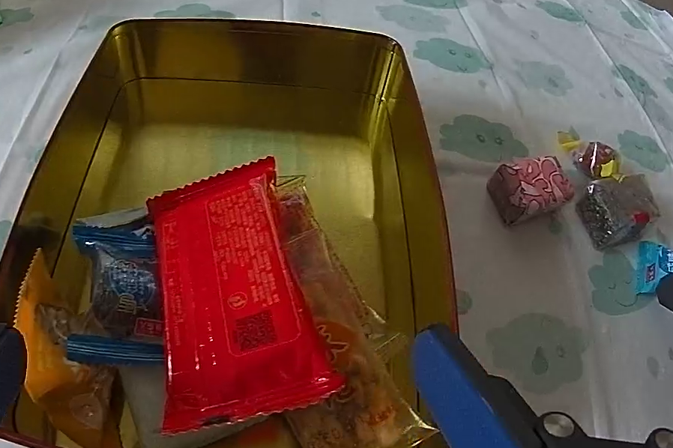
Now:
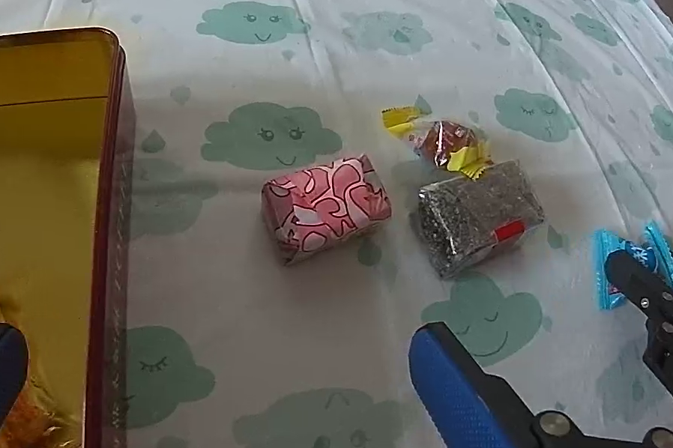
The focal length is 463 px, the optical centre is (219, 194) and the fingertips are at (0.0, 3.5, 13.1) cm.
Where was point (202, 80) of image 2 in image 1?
[428, 93]
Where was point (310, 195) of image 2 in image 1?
[530, 175]
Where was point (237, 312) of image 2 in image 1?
[481, 255]
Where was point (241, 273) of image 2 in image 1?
[481, 229]
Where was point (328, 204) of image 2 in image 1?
[541, 183]
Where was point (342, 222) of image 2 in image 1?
[549, 196]
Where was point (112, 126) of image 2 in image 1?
[420, 105]
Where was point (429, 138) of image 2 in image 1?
[586, 154]
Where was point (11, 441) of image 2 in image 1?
[360, 328]
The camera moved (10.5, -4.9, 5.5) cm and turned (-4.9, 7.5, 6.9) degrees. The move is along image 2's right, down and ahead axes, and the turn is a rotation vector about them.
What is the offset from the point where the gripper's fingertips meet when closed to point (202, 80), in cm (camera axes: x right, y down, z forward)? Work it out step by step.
Match in image 1: (428, 93)
Lens distortion: too large to triangulate
Depth ~ 24.8 cm
Right of the camera ~ -0.9 cm
Down from the camera ~ -6.3 cm
From the fingertips = (right, down, depth) - fingertips = (-0.9, -6.3, 24.8) - (0.0, 3.5, 13.1) = (-0.9, -9.8, 11.7) cm
Is that point where the fingertips would close? no
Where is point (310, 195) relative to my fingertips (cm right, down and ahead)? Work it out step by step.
Match in image 1: (530, 175)
Lens distortion: too large to triangulate
Depth ~ 17.9 cm
Right of the camera = (x - centre x) * depth / focal length = (310 - 219) * 17.9 / 463 = 3.5 cm
Down from the camera = (y - centre y) * depth / focal length = (195 - 194) * 17.9 / 463 = 0.0 cm
From the fingertips = (right, down, depth) - fingertips = (3.5, 0.0, 17.9) - (0.0, 3.5, 13.1) = (3.5, -3.5, 4.8) cm
Is that point where the fingertips would close? no
